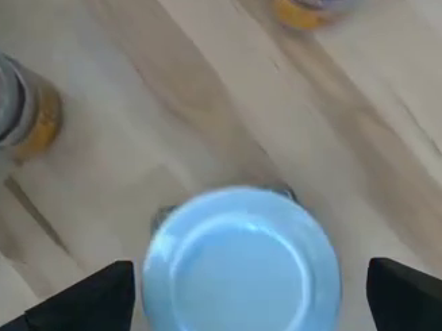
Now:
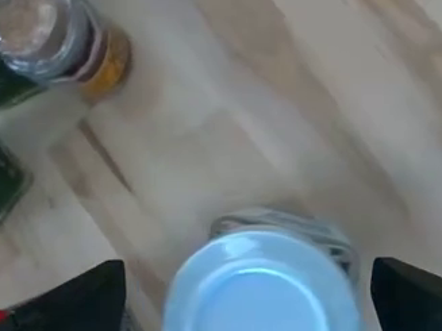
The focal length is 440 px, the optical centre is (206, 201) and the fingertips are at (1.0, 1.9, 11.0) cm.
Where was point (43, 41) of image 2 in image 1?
out of view
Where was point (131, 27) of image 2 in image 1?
[61, 81]
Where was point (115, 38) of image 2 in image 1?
[47, 98]
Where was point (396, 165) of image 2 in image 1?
[324, 214]
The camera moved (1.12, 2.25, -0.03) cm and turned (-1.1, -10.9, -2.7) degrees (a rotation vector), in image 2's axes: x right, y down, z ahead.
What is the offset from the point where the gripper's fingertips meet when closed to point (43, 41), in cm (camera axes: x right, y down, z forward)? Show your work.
Same point in image 1: out of view, so can't triangulate
Depth by eye ≈ 16.1 cm
Right of the camera = (x − centre x) × depth / focal length = (43 − 206) × 16.1 / 440 = -6.0 cm
Down from the camera = (y − centre y) × depth / focal length = (41 − 201) × 16.1 / 440 = -5.9 cm
From the fingertips = (right, down, depth) − fingertips = (-6.0, -5.9, 16.1) − (1.0, 1.9, 11.0) = (-7.0, -7.8, 5.1) cm
Between the fingers? no
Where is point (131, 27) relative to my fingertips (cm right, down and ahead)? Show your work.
Same point in image 1: (61, 81)
Lens distortion: small
Without the rotation = (61, 81) rotated by (1.1, 10.9, 2.7) degrees = (154, 72)
Disparity in y = 72 − 27 = 45 px
Pixels from centre = 72 − 201 = -129 px
Depth = (focal length × move down − pixels from centre × move ahead) / disparity = (440 × 2.25 − (-129) × (-0.03)) / 45 = (990 − 3.87) / 45 = 986.13 / 45 = 21.9 cm
Right of the camera = (x − centre x) × depth / focal length = (131 − 206) × 21.9 / 440 = -3.7 cm
Down from the camera = (y − centre y) × depth / focal length = (27 − 201) × 21.9 / 440 = -8.7 cm
From the fingertips = (right, down, depth) − fingertips = (-3.7, -8.7, 21.9) − (1.0, 1.9, 11.0) = (-4.7, -10.6, 10.9) cm
Between the fingers? no
